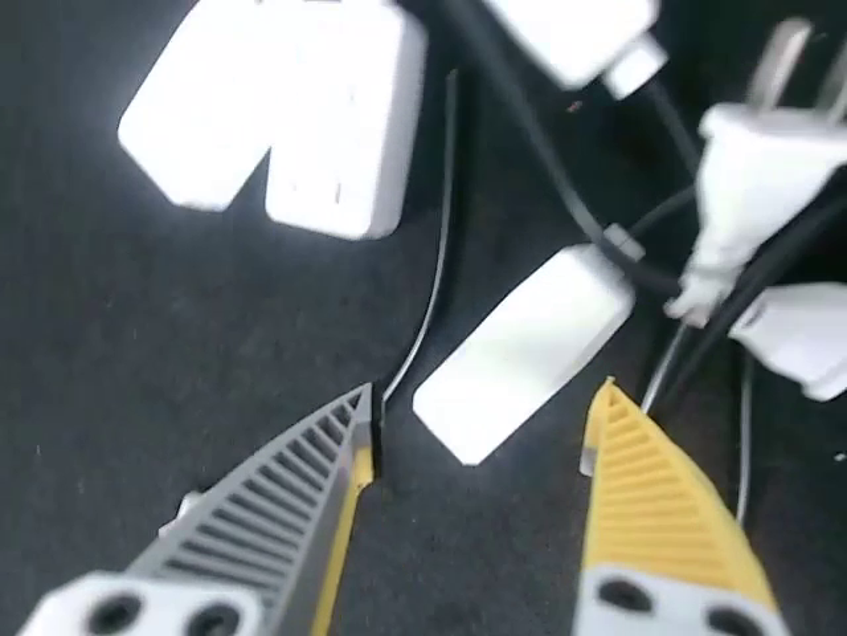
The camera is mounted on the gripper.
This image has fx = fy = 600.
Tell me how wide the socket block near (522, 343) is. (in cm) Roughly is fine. 2 cm
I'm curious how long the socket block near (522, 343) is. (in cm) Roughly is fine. 5 cm
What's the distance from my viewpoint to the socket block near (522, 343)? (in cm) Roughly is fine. 12 cm
